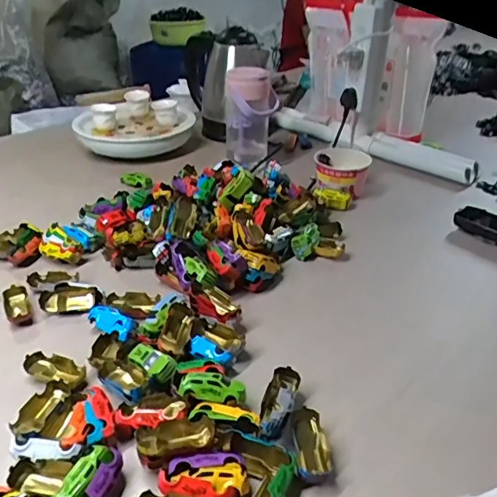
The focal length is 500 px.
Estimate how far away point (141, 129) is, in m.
0.984
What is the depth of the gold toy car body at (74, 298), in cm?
62.1
